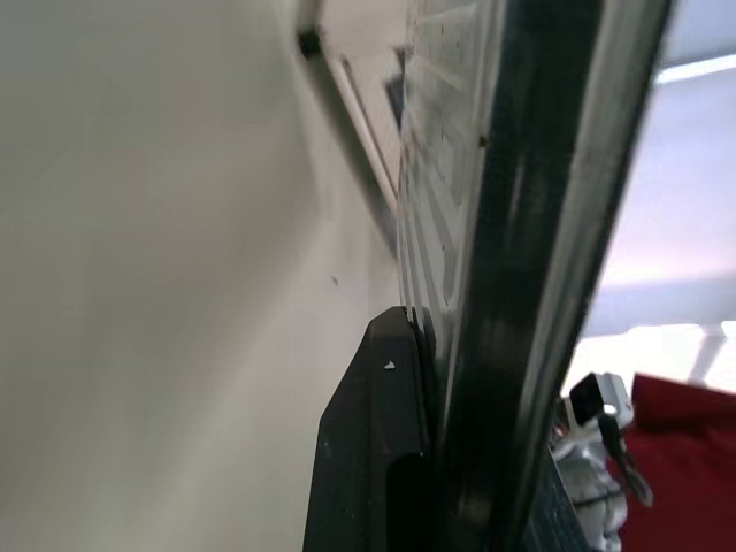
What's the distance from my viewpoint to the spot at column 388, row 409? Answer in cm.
6.3
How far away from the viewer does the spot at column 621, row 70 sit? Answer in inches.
1.5
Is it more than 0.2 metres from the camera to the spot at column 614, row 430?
yes
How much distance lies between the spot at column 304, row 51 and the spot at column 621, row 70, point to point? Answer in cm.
28.4
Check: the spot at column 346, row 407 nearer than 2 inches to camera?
no
